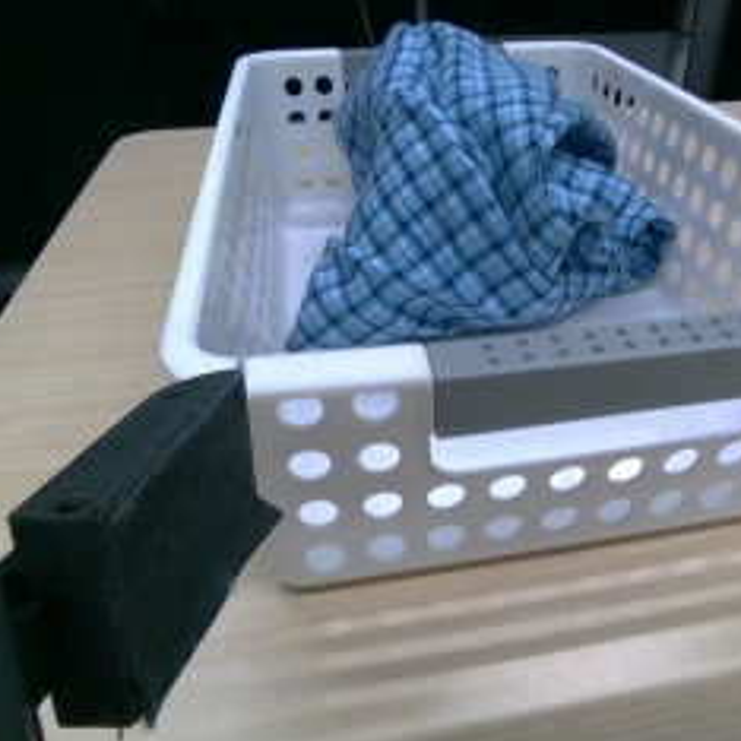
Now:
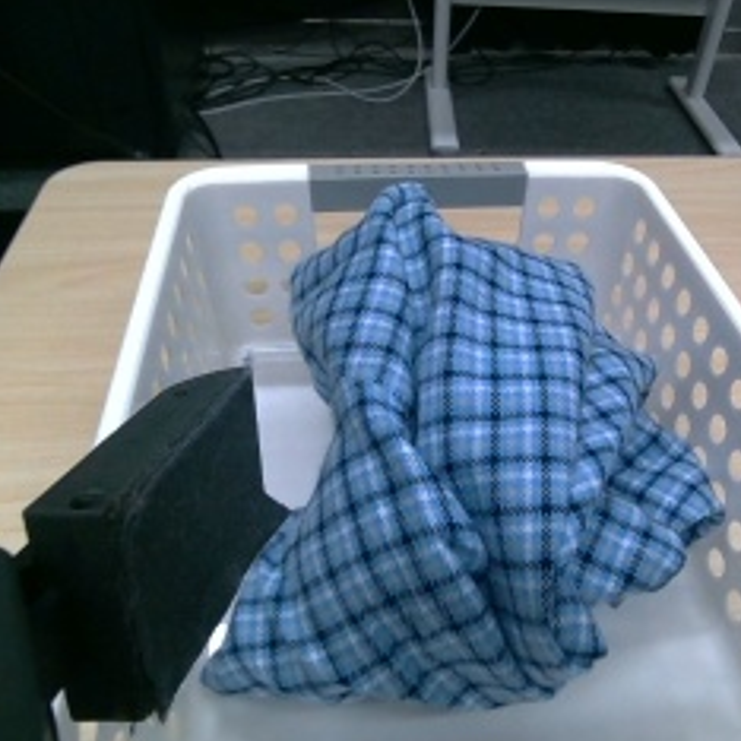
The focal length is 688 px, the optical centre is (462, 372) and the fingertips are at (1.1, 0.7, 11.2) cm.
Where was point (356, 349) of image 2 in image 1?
[392, 81]
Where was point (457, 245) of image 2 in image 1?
[457, 29]
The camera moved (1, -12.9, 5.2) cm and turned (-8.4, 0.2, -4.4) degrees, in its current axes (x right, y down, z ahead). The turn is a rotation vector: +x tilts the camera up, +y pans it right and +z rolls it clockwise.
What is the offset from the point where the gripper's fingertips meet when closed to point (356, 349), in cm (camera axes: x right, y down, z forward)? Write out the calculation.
In image 1: (392, 81)
Lens distortion: small
With the camera's turn undone = (392, 81) rotated by (8.4, -0.2, 4.4) degrees = (412, -52)
Disparity in y = -52 - 349 = -401 px
Pixels from centre = -52 - 372 = -424 px
Depth = (focal length · move down - pixels from centre · move ahead) / disparity = (688 · (-12.9) - (-424) · 5.2) / (-401) = (-8875.2 - (-2204.8)) / (-401) = -6670.4 / (-401) = 16.6 cm
Right of the camera = (x - centre x) · depth / focal length = (356 - 462) · 16.6 / 688 = -2.6 cm
Down from the camera = (y - centre y) · depth / focal length = (349 - 372) · 16.6 / 688 = -0.6 cm
From the fingertips = (right, down, depth) - fingertips = (-2.6, -0.6, 16.6) - (1.1, 0.7, 11.2) = (-3.7, -1.3, 5.4) cm
Is that point where the fingertips would close? no
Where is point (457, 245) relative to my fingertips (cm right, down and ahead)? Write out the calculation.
In image 1: (457, 29)
Lens distortion: small
With the camera's turn undone = (457, 29) rotated by (8.4, -0.2, 4.4) degrees = (487, -107)
Disparity in y = -107 - 245 = -352 px
Pixels from centre = -107 - 372 = -479 px
Depth = (focal length · move down - pixels from centre · move ahead) / disparity = (688 · (-12.9) - (-479) · 5.2) / (-352) = (-8875.2 - (-2490.8)) / (-352) = -6384.4 / (-352) = 18.1 cm
Right of the camera = (x - centre x) · depth / focal length = (457 - 462) · 18.1 / 688 = -0.1 cm
Down from the camera = (y - centre y) · depth / focal length = (245 - 372) · 18.1 / 688 = -3.3 cm
From the fingertips = (right, down, depth) - fingertips = (-0.1, -3.3, 18.1) - (1.1, 0.7, 11.2) = (-1.2, -4.0, 6.9) cm
Is that point where the fingertips would close? no
